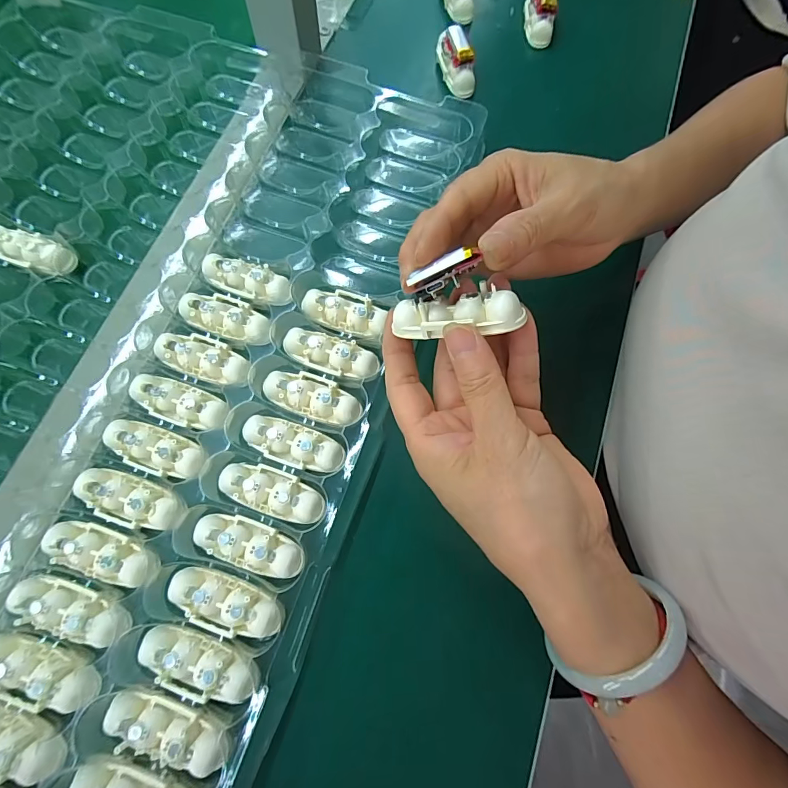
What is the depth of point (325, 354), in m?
0.262
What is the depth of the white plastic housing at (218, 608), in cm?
22.3
